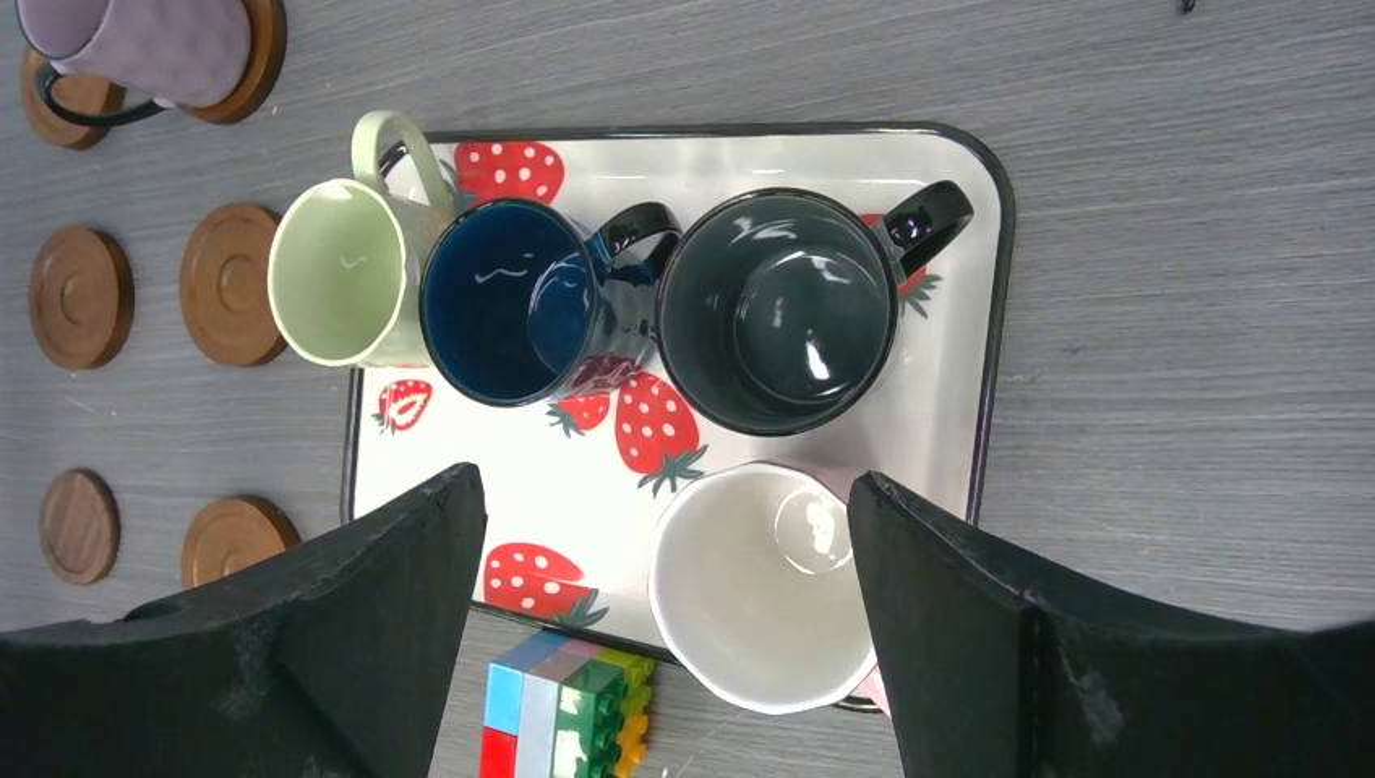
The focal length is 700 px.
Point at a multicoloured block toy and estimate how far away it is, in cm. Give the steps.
Location: (565, 720)
Edge pixels: (484, 701), (648, 715)
Span in pixels = sqrt((648 - 484)**2 + (715 - 701)**2) = 165 px
Actual span ~ 8.3 cm
Depth = focal length * actual span / span in pixels = 700 * 8.3 / 165 = 35.2 cm
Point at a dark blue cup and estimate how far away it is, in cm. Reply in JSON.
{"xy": [537, 290], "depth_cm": 36.0}
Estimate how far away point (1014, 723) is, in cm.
7.8
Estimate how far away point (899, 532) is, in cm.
11.7
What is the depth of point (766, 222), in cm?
28.4
